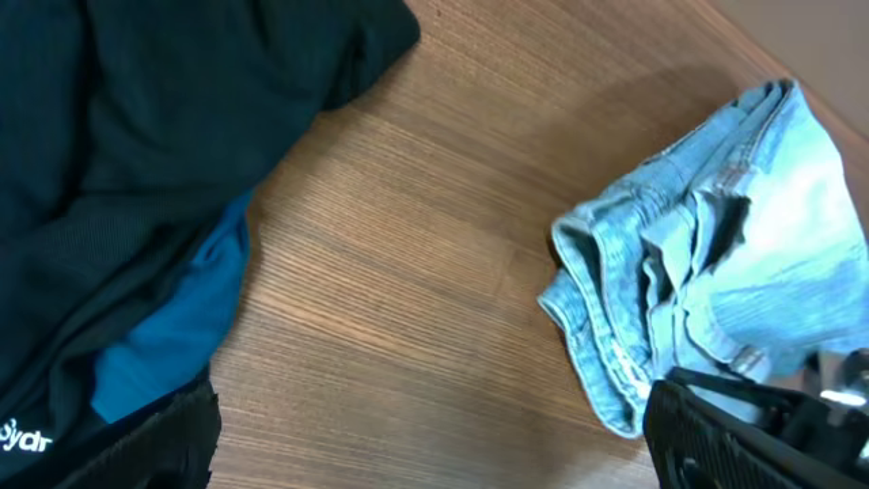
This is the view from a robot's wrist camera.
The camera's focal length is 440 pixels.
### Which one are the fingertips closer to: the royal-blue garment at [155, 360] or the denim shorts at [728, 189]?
royal-blue garment

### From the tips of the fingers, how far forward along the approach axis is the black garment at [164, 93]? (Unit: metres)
0.118

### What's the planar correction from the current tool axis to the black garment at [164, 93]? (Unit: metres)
left by 0.111, then up by 0.050

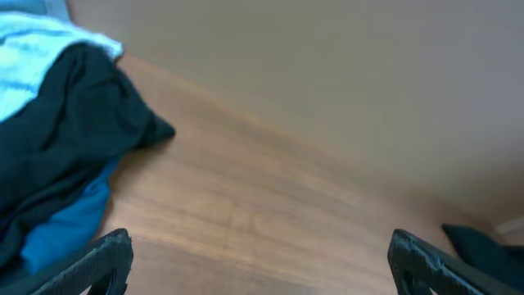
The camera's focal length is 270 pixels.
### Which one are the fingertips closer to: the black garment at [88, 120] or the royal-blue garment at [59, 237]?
royal-blue garment

